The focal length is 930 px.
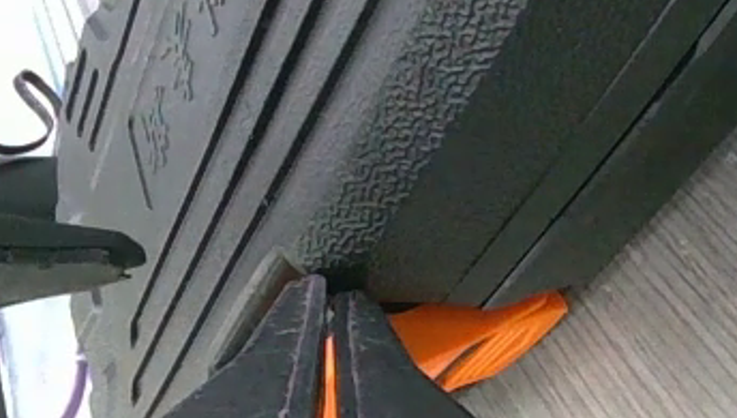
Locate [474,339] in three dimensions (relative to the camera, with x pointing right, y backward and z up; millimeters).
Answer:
(19, -166, -23)

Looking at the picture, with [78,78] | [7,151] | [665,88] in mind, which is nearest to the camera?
[665,88]

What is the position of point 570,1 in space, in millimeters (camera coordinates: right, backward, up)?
(23, -108, 24)

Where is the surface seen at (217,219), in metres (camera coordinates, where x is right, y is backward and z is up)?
(-0.029, -0.179, -0.002)

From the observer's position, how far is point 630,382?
0.177 metres

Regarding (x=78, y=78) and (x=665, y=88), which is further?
(x=78, y=78)

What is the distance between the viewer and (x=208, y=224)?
0.180m

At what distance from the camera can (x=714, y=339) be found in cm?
16.0

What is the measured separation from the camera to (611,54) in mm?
117

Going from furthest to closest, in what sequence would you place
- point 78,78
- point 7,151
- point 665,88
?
point 7,151 > point 78,78 > point 665,88

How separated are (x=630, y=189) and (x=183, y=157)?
92 mm

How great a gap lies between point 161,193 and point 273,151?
60 mm

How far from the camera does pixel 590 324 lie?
7.30 inches

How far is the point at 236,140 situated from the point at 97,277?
3.7 cm

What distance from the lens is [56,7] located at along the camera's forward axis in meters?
0.601

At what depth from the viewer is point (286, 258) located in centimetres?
15.2

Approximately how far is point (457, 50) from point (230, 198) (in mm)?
72

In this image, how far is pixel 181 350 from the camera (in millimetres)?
199

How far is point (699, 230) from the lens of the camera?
0.531 feet

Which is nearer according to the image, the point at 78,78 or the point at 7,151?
the point at 78,78

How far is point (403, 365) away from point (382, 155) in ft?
0.110

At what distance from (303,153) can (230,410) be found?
6.2 centimetres
